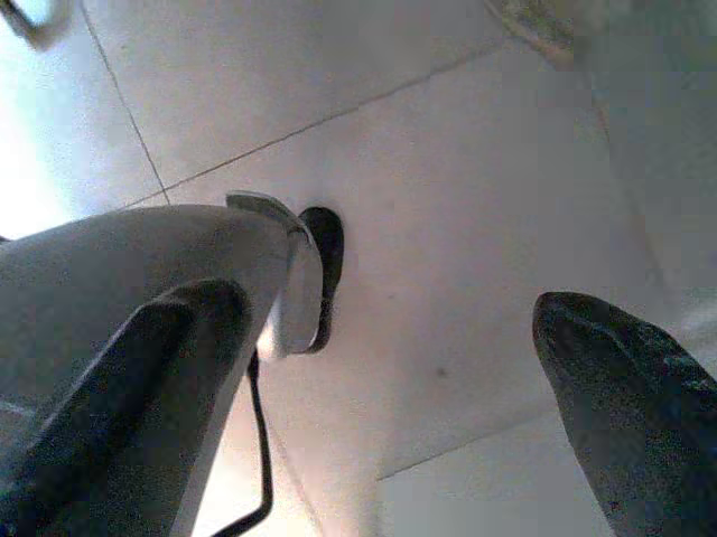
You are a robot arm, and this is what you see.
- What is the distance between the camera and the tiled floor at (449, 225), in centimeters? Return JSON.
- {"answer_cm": 60.4}
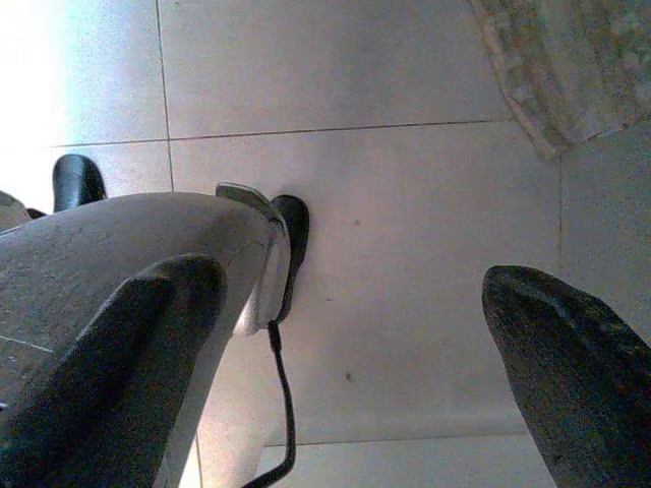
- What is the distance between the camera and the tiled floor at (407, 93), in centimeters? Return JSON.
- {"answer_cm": 58.3}
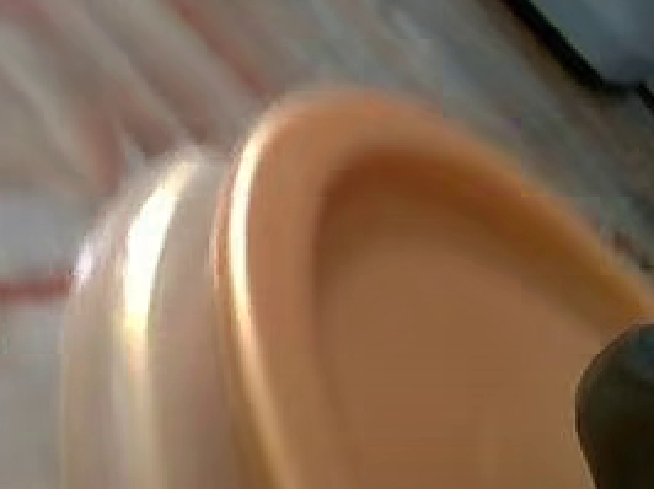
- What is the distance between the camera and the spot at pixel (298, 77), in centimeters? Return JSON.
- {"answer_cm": 29.6}
